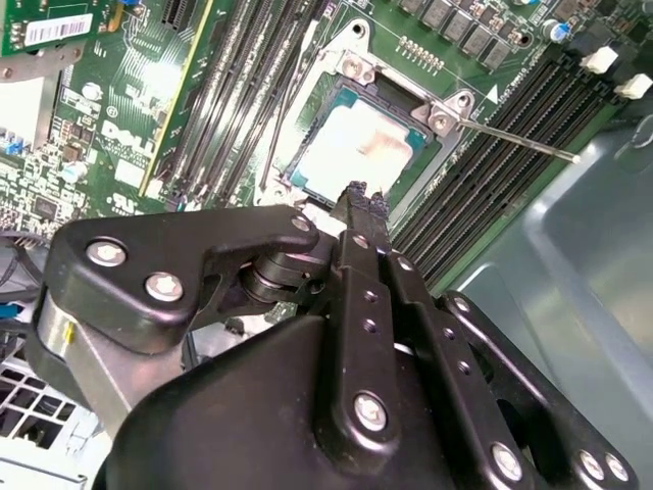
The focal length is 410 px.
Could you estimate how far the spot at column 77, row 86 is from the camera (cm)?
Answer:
18.4 cm or so.
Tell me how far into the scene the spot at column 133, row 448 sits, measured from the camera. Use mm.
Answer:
Roughly 50 mm from the viewpoint.
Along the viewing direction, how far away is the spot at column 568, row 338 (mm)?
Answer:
Looks like 156 mm.
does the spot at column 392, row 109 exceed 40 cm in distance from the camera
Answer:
nope
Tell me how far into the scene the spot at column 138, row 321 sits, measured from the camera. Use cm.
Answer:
6.4 cm, roughly.
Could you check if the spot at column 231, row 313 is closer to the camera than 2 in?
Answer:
nope
